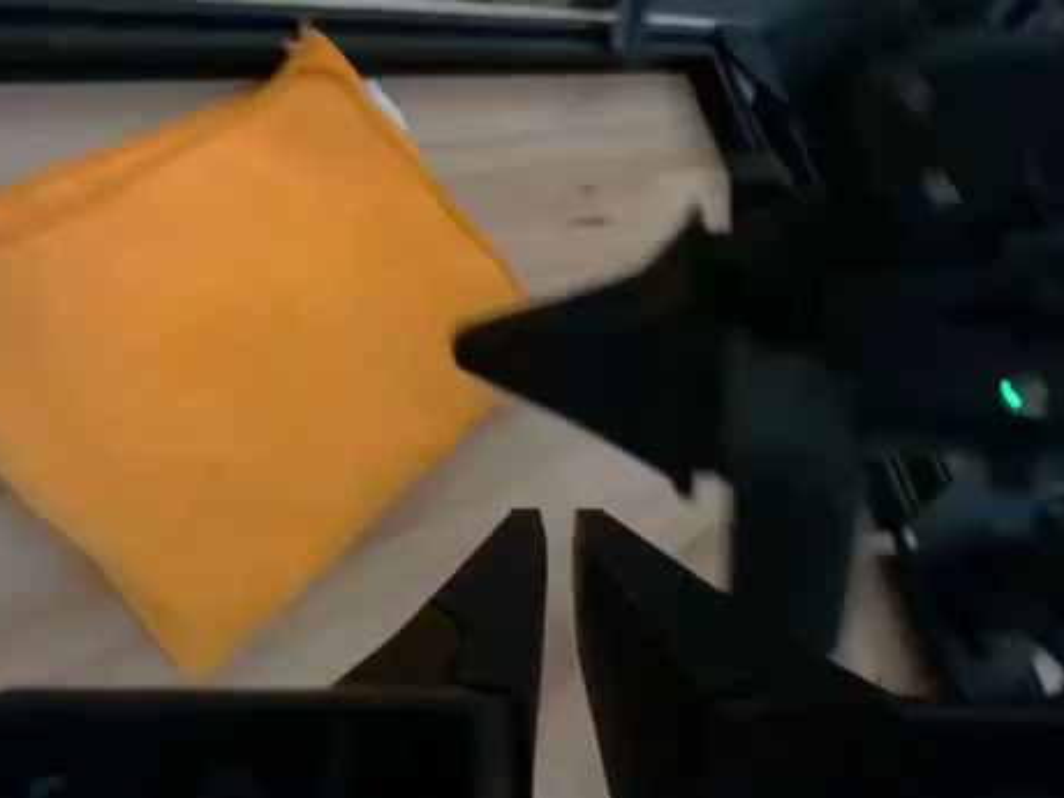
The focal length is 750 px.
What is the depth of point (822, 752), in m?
0.04
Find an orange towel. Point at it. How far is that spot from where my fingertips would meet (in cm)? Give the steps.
Where the fingertips would meet: pixel (567, 553), depth ≈ 11.0 cm
Orange towel: pixel (172, 313), depth ≈ 23.1 cm
Ahead = object depth - fingertip depth = 23.1 - 11.0 = 12.1 cm
Right of the fingertips ≈ -11.1 cm
Down from the fingertips ≈ -5.3 cm
Distance = sqrt(ahead^2 + right^2 + down^2) = sqrt(12.1^2 + (-11.1)^2 + (-5.3)^2) = 17.3 cm
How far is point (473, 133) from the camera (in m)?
0.35
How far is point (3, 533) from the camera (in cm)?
21.4
